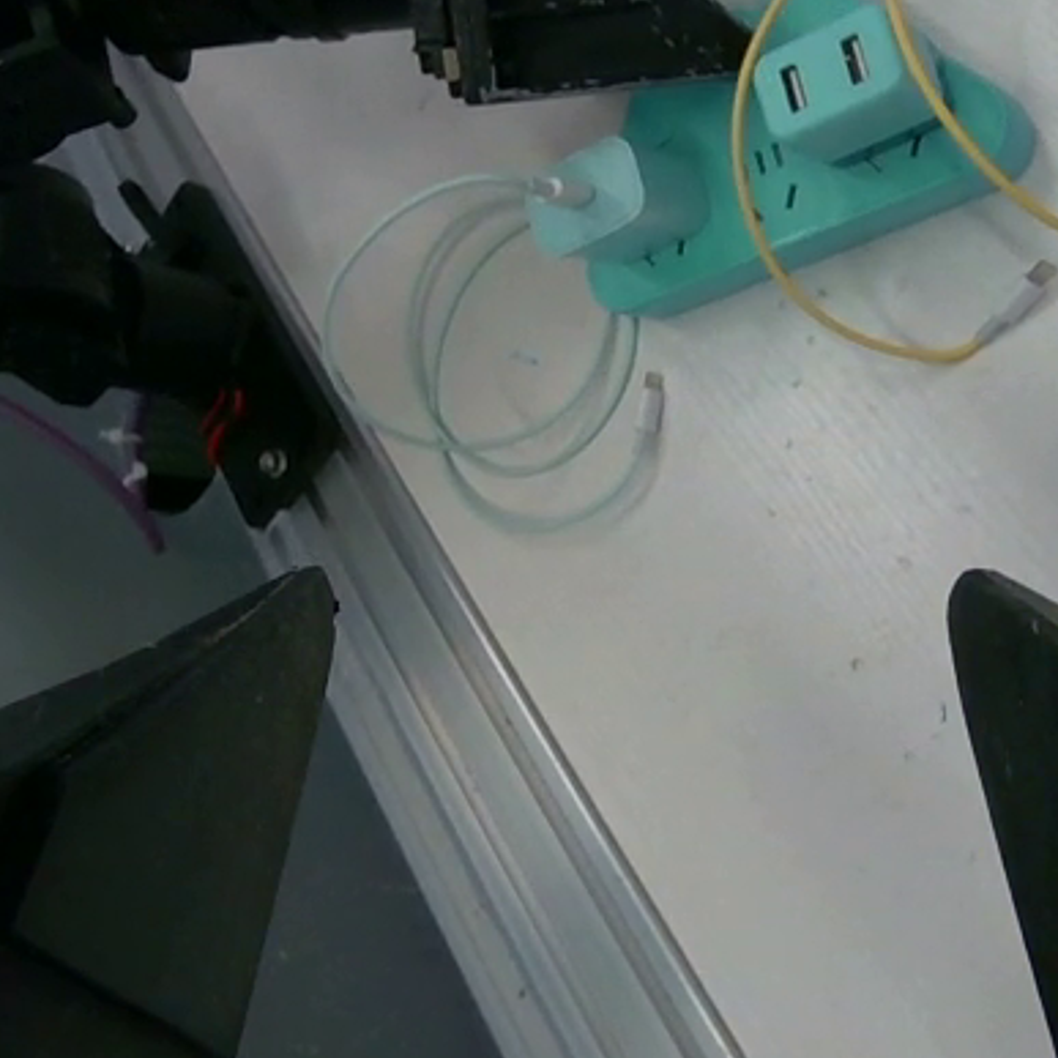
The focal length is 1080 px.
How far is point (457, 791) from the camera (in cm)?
43.0
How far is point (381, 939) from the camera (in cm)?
44.3
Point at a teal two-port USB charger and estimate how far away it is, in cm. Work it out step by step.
Position in the image: (826, 80)
Edges: (767, 127), (902, 62)
Apparent size = √((902 - 767)² + (127 - 62)²) = 150 px
True size ≈ 4.1 cm
Distance = focal length · true size / apparent size = 1080 · 4.1 / 150 = 29.5 cm
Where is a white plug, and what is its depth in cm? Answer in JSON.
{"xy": [583, 195], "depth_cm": 35.0}
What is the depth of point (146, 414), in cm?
56.9
